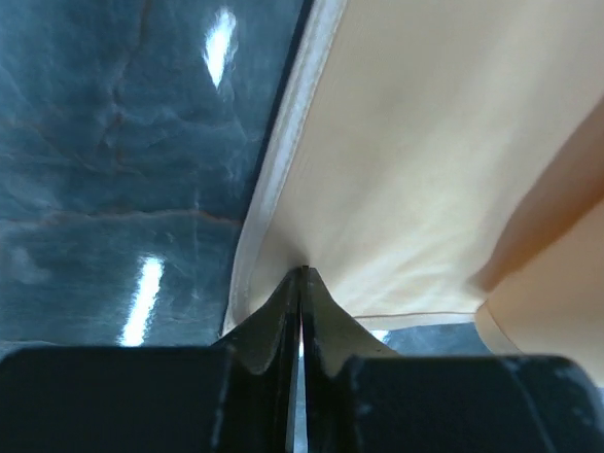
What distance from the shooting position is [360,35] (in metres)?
0.104

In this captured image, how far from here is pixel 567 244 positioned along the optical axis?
205 millimetres

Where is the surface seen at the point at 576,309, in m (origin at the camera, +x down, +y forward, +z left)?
(0.041, 0.195, -0.135)

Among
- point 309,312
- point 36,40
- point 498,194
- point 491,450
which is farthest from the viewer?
point 498,194

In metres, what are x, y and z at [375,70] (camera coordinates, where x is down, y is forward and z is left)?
(-0.044, 0.113, -0.020)

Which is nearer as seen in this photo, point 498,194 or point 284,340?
point 284,340

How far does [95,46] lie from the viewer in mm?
82

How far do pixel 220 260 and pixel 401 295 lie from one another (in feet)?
0.339

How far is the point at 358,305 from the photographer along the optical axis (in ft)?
0.610

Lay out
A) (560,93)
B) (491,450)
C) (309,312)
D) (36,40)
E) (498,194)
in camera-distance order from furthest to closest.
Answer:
(498,194)
(560,93)
(309,312)
(36,40)
(491,450)

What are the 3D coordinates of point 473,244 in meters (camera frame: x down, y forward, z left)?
(0.009, 0.198, -0.085)

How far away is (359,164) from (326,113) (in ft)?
0.081

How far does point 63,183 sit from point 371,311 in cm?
14.3

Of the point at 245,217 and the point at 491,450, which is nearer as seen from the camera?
the point at 491,450

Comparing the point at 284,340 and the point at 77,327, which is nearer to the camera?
the point at 284,340

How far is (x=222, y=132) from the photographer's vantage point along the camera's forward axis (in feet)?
0.345

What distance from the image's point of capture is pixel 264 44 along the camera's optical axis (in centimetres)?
9.6

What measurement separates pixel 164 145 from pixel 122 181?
1.4 centimetres

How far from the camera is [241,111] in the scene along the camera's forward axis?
0.104 meters

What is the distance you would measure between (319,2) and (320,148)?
1.57 inches

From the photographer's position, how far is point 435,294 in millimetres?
212

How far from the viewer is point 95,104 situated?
88 millimetres

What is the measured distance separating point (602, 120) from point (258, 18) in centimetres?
16.6
